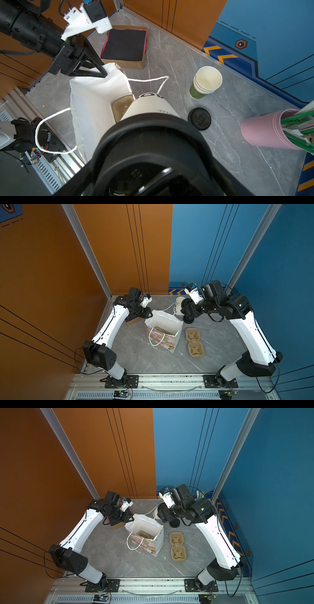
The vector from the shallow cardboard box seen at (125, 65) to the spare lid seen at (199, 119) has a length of 16.2 inches.
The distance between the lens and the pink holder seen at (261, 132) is 14.7 inches.
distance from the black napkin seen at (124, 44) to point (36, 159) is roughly 23.2 inches
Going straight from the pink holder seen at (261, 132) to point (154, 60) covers 20.2 inches.
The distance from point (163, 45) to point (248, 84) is 18.2 inches.
